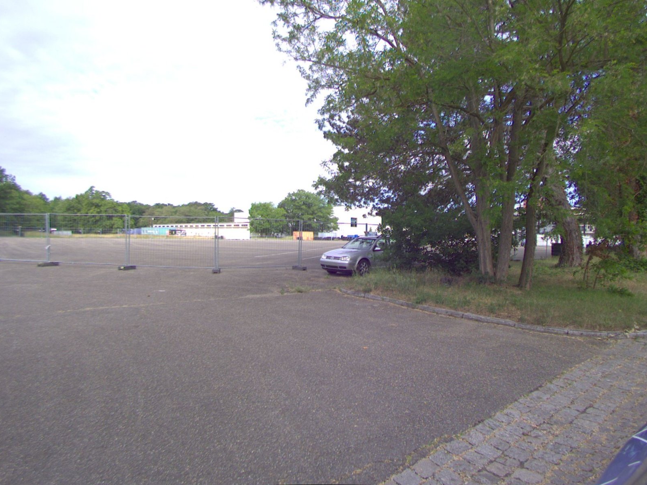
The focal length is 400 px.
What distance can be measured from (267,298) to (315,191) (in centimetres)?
398

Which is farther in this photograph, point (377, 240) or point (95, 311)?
point (377, 240)

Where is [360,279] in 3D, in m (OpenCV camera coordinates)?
(1.11, 1.04, 11.89)

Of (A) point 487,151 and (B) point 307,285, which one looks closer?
(A) point 487,151

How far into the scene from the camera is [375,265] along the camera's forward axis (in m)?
12.6

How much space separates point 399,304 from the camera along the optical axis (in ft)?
29.5

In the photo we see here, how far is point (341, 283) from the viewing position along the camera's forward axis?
12.2 meters

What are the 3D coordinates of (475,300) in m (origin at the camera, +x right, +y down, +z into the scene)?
(3.10, 1.13, 8.16)

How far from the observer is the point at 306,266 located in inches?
689

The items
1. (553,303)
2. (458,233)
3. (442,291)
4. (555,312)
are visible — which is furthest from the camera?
(458,233)

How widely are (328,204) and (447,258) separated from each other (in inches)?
156

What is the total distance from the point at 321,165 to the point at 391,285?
4.08m

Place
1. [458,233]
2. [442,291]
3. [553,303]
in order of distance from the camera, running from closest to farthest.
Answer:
[553,303]
[442,291]
[458,233]

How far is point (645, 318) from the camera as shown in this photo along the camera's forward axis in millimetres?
7413

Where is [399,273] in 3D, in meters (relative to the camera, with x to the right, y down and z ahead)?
(2.04, 0.81, 10.79)

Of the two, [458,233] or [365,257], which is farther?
[365,257]

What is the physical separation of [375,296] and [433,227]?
266 cm

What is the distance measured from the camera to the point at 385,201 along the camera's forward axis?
19605 mm

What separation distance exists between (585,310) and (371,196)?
11942 millimetres

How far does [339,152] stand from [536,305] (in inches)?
243

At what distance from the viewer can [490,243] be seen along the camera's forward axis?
1034 cm

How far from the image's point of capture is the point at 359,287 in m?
10.5

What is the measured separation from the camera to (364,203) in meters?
18.6
